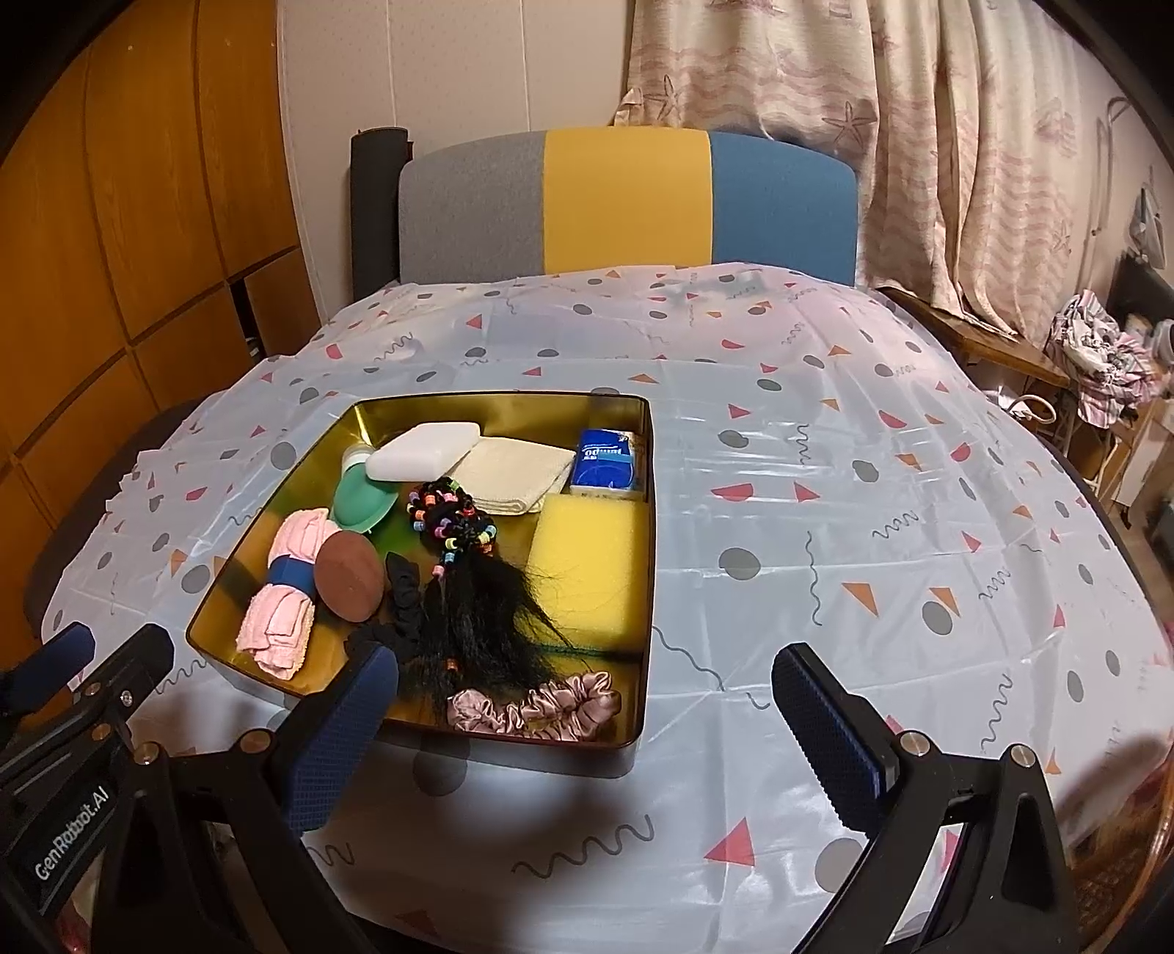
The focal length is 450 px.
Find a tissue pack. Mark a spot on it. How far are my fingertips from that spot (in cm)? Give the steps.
Where the fingertips would meet: pixel (587, 637), depth ≈ 12.9 cm
Tissue pack: pixel (606, 459), depth ≈ 33.3 cm
Forward = object depth − fingertip depth = 33.3 − 12.9 = 20.4 cm
Right of the fingertips ≈ 1.6 cm
Down from the fingertips ≈ -7.5 cm
Straight-line distance = √(forward² + right² + down²) = √(20.4² + 1.6² + (-7.5)²) = 21.8 cm
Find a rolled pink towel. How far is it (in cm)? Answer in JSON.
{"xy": [287, 595], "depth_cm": 23.6}
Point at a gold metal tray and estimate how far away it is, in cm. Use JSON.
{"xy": [646, 580], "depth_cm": 23.7}
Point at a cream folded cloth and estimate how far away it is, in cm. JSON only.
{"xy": [518, 470], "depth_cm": 33.5}
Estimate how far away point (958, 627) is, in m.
0.25
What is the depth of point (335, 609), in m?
0.25
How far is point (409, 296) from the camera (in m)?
0.78
